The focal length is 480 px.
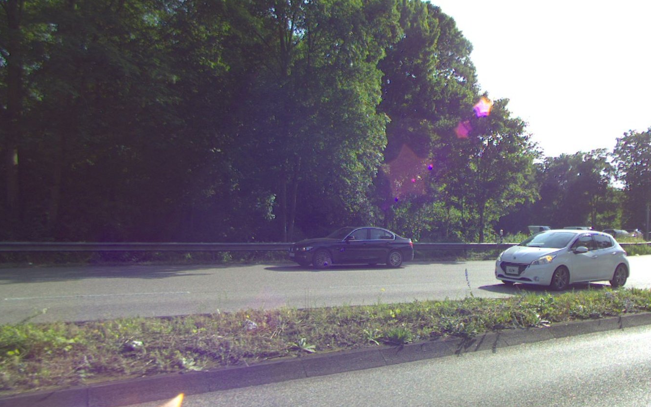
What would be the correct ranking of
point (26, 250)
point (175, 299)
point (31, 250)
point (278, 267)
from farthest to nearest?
point (26, 250) > point (31, 250) > point (278, 267) > point (175, 299)

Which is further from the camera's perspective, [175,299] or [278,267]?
[278,267]

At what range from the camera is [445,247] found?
22576 millimetres

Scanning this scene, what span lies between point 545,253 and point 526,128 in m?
18.2

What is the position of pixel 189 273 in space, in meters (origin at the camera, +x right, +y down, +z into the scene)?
(-3.48, 1.73, 12.49)

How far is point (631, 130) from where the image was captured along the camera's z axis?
230ft

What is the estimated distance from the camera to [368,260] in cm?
1831

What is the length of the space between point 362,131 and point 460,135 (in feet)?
39.1

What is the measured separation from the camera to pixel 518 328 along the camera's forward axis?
666 centimetres

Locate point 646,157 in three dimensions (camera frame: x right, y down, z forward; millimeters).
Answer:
(44812, -6261, 64282)

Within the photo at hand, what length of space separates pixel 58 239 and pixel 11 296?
8577 millimetres

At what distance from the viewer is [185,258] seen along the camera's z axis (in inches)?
671

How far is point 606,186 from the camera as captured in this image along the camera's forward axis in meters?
72.0

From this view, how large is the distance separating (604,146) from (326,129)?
67797mm

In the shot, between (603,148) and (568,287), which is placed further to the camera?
(603,148)

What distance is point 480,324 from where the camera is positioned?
6584mm

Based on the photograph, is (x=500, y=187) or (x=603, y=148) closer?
(x=500, y=187)

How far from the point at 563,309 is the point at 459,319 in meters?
2.32

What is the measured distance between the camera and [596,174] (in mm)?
70537

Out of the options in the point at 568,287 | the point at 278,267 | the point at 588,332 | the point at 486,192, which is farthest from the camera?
the point at 486,192

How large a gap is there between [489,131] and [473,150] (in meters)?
1.40

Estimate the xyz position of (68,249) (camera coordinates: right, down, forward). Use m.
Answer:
(-9.14, 1.60, 17.78)

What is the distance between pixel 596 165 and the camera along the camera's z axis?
237 ft
